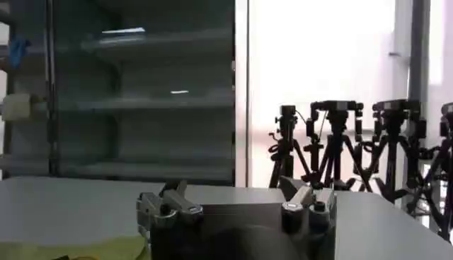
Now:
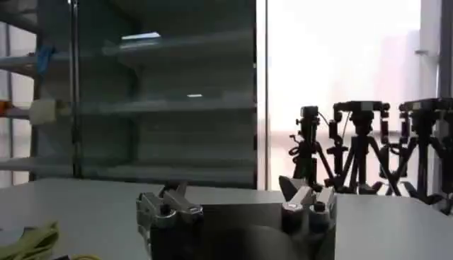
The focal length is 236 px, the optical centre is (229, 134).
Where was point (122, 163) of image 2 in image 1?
[101, 160]
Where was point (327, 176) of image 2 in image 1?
[304, 173]
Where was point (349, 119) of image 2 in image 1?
[325, 117]
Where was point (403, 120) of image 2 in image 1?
[376, 119]
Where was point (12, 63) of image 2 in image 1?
out of view
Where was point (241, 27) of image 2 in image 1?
[220, 27]
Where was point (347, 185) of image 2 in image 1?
[322, 181]
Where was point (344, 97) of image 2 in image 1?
[322, 96]
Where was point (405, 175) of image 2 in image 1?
[376, 171]
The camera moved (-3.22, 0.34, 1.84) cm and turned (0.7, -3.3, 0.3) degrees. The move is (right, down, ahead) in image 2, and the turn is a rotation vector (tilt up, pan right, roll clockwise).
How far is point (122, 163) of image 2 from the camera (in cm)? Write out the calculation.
Same point in image 1: (101, 160)
Lens distortion: small
With the camera's turn undone = (101, 160) rotated by (-0.7, 3.3, -0.3) degrees = (118, 163)
Disparity in x = 118 - 122 = -4 px, too small to triangulate
Depth by eye ~ 152.2 cm
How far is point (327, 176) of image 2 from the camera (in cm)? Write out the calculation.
Same point in image 1: (304, 173)
Lens distortion: small
With the camera's turn undone = (304, 173) rotated by (-0.7, 3.3, -0.3) degrees = (320, 176)
Disparity in x = 320 - 327 = -7 px, too small to triangulate
Depth by eye ~ 124.4 cm
